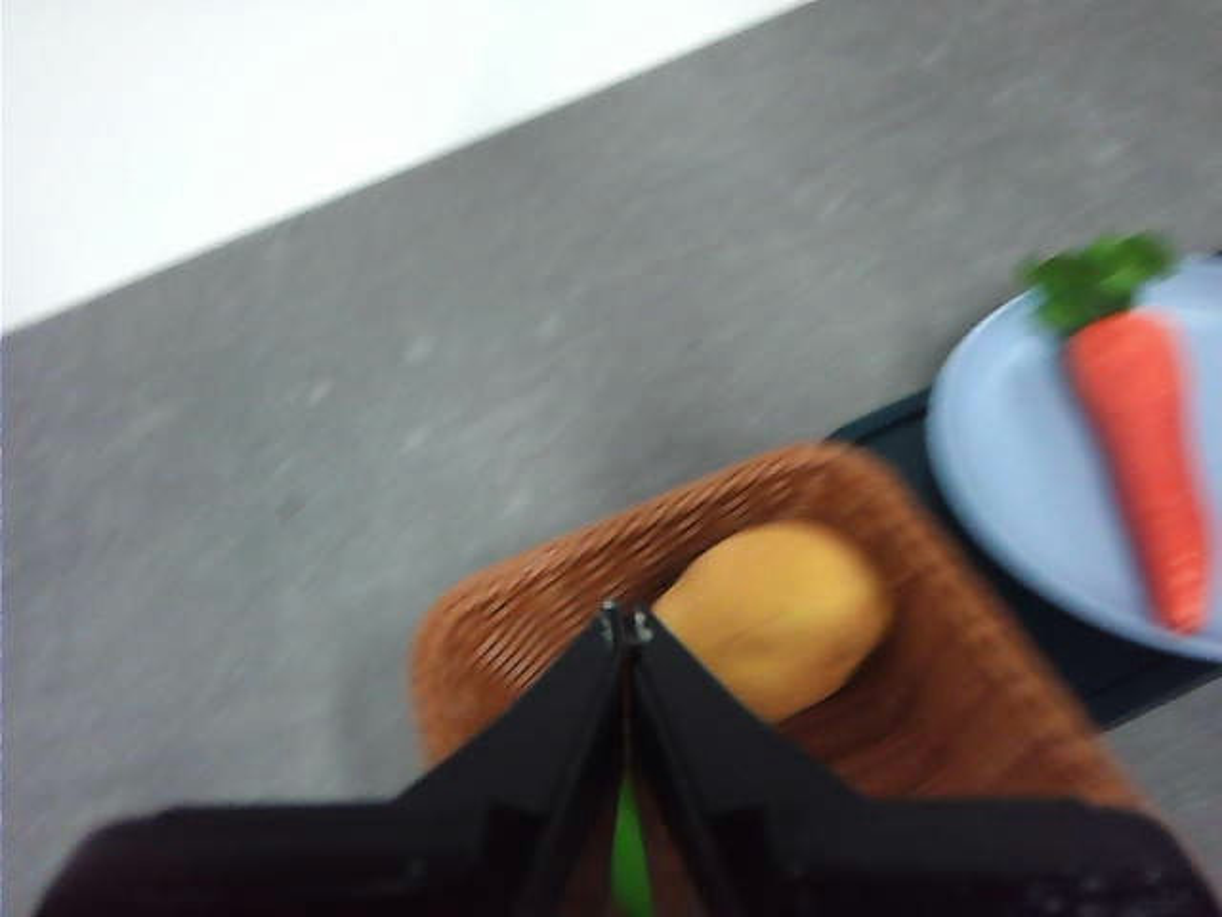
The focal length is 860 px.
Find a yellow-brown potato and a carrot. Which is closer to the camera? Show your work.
Yellow-brown potato: at (783, 606), depth ≈ 29.7 cm
Carrot: at (1121, 354), depth ≈ 37.8 cm
Comparison: 29.7 < 37.8
Closer to the camera: yellow-brown potato
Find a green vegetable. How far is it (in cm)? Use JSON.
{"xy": [1093, 281], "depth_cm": 39.8}
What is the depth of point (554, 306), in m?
0.53
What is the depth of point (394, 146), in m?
0.61
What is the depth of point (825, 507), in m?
0.34
